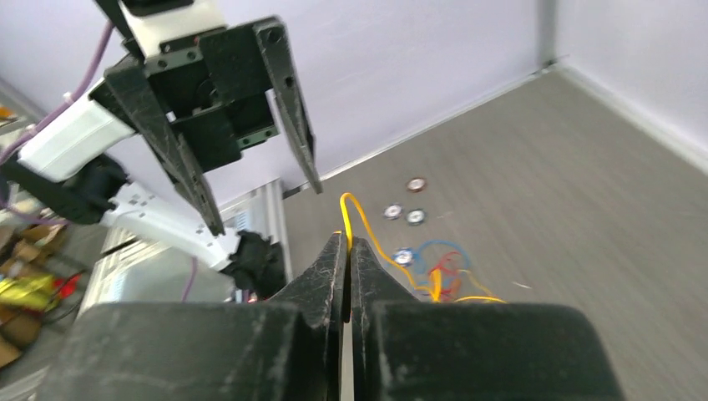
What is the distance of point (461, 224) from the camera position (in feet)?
2.17

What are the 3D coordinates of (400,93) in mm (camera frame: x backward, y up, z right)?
(-852, 256, 104)

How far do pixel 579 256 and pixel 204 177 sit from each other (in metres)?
0.55

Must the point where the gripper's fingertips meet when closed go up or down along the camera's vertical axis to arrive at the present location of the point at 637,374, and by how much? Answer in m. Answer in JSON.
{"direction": "down", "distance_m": 0.195}

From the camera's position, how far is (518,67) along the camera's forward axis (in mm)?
874

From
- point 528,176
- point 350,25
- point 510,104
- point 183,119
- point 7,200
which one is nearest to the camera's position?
point 183,119

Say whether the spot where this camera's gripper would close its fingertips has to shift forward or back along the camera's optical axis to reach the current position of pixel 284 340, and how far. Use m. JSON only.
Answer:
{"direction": "back", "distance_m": 0.112}

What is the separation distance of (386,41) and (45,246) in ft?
8.71

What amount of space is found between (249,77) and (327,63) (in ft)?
1.75

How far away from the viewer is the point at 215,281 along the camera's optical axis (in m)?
0.80

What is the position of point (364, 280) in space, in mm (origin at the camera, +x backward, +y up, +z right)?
(-95, -21, 2)

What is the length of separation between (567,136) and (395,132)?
39.1 cm

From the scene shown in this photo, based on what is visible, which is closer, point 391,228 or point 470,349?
point 470,349

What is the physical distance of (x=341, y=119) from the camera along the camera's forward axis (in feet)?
2.84

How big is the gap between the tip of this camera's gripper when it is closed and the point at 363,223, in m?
0.60

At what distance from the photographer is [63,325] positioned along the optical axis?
220.0 cm

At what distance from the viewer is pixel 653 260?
0.51 metres

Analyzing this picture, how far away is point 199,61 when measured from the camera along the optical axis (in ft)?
0.85

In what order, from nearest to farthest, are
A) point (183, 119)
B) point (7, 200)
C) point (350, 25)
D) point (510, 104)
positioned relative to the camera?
point (183, 119) < point (7, 200) < point (350, 25) < point (510, 104)

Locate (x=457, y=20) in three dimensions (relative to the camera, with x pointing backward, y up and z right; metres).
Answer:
(-0.759, 0.383, 0.214)

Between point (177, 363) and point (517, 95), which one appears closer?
point (177, 363)

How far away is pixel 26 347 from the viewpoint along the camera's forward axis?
86.75 inches

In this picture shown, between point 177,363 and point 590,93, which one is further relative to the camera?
point 590,93

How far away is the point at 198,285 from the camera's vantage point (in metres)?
0.81

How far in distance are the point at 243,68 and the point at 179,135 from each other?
6.7cm

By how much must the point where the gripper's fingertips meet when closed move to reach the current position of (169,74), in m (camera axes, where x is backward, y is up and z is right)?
(-0.102, 0.106, -0.128)

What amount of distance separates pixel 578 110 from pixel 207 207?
75.3 cm
